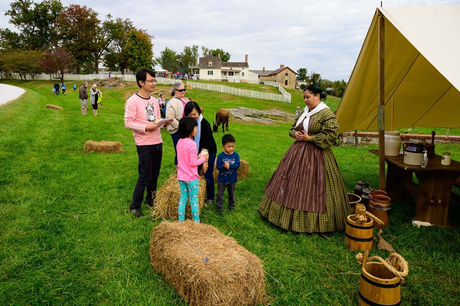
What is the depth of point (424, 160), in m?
4.145
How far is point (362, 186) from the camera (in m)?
5.191
